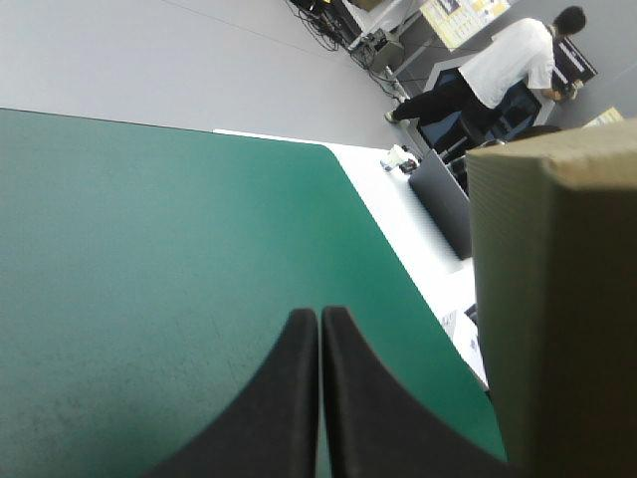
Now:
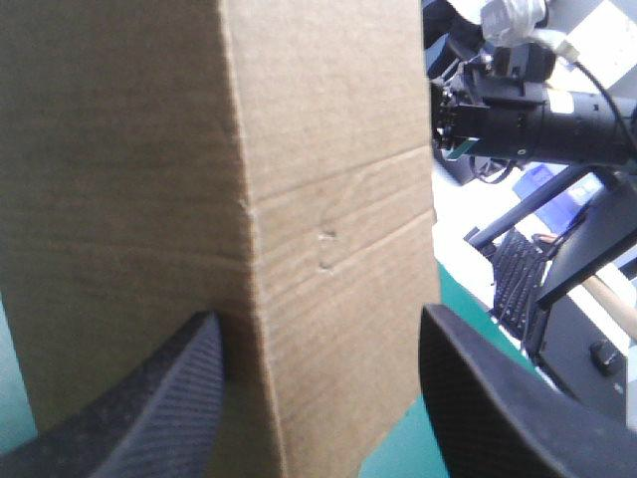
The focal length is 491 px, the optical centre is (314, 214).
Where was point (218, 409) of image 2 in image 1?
on the gripper
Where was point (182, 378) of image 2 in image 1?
on the gripper
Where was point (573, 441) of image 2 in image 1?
on the gripper
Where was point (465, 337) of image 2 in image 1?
on the gripper
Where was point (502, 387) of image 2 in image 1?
on the gripper
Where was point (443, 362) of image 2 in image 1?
on the gripper
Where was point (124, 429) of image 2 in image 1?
on the gripper
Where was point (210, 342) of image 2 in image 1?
on the gripper
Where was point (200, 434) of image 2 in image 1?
on the gripper
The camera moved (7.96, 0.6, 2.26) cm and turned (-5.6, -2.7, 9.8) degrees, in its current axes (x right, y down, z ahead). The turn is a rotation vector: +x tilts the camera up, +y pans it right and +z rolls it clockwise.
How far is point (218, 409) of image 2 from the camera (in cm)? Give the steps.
In image 1: it moves with the camera, so can't triangulate
Depth by eye ≈ 11.4 cm
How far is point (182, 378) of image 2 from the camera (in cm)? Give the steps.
In image 1: it moves with the camera, so can't triangulate
Depth by eye ≈ 9.0 cm
